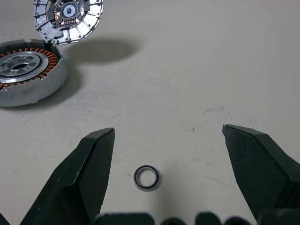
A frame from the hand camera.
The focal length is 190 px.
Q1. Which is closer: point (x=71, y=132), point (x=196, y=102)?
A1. point (x=71, y=132)

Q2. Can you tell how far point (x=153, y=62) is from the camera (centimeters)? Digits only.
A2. 23

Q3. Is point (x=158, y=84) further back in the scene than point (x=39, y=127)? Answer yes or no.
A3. yes

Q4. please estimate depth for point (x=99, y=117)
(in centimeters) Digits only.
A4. 18

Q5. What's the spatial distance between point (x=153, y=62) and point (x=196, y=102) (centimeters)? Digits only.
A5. 8

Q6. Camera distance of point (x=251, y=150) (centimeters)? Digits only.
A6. 8

